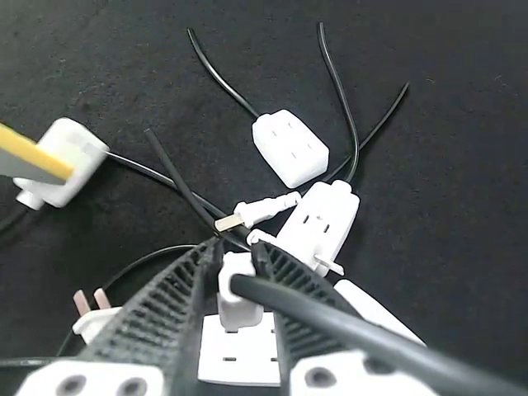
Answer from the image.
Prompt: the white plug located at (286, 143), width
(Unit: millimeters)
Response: The true width of the white plug located at (286, 143) is 33 mm.

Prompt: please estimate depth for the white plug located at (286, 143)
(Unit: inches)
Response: Looking through the camera, the white plug located at (286, 143) is about 9.0 in away.

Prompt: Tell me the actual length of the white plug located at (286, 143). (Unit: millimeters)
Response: Measured end to end, the white plug located at (286, 143) is approximately 54 mm.

